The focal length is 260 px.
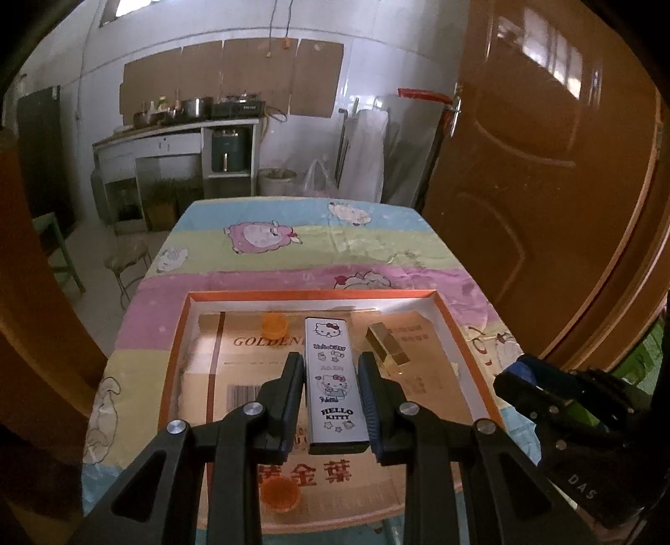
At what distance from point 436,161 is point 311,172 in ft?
2.00

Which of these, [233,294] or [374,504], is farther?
[233,294]

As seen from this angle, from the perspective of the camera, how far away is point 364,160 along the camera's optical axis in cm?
125.2

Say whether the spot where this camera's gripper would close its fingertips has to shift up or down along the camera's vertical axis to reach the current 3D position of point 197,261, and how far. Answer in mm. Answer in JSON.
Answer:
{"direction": "up", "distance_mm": 82}

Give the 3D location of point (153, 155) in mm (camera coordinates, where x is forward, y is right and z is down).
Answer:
(1143, -1112, -857)

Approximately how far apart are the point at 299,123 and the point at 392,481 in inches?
80.67

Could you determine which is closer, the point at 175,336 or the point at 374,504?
the point at 374,504

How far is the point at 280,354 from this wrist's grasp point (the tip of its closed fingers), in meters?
0.13

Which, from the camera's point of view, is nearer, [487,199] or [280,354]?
[280,354]

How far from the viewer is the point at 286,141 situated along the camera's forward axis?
1.68 m

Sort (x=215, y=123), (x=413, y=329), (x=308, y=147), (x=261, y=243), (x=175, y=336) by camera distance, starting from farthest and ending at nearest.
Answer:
1. (x=308, y=147)
2. (x=215, y=123)
3. (x=261, y=243)
4. (x=413, y=329)
5. (x=175, y=336)

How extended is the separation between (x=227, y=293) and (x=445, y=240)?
35.60 inches

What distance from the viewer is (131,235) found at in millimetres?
1442

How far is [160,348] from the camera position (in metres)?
0.23

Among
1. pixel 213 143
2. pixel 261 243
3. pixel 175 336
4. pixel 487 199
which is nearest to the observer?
pixel 175 336

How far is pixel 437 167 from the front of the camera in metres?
0.95

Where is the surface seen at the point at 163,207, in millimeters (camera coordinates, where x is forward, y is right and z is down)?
(1405, -1145, -585)

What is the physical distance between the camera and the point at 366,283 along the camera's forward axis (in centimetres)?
35.5

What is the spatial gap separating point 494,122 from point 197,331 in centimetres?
94.3

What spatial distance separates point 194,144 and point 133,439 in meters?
1.60

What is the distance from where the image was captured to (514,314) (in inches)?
22.47

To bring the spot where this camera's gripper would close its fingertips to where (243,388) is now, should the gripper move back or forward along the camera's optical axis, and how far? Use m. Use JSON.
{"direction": "forward", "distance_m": 0.080}

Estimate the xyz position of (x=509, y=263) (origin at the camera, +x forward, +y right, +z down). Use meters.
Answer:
(0.595, 0.498, -0.085)

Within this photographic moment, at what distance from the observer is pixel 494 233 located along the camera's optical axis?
65.2cm

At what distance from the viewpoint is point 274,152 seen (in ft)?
5.63

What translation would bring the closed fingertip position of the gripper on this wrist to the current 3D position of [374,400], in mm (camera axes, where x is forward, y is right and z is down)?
(-45, 15, 4)

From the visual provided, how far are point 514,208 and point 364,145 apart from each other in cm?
91.0
